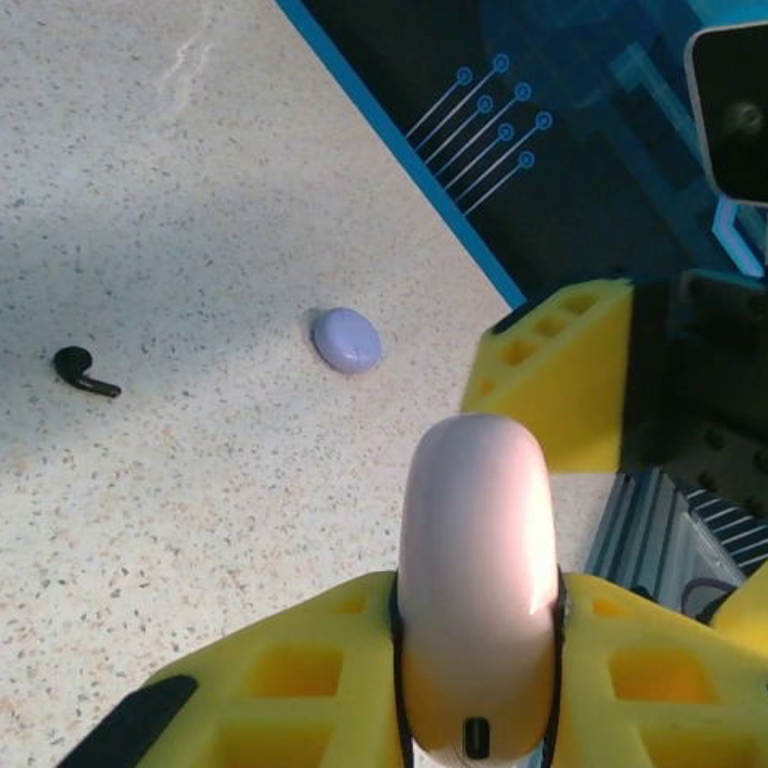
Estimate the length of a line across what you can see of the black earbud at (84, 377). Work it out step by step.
True size ≈ 2.7 cm
Endpoints: (60, 349), (100, 395)
Size in the image = √((100 - 60)² + (395 - 349)²) = 61 px
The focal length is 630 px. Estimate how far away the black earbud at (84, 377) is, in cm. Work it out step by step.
Depth = focal length × true size / size in the image = 630 × 2.7 / 61 = 27.9 cm
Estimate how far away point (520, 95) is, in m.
0.649
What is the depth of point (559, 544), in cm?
51.7
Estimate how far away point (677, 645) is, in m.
0.069
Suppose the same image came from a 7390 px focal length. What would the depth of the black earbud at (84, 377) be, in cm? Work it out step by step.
Depth = focal length × true size / size in the image = 7390 × 2.7 / 61 = 327.1 cm
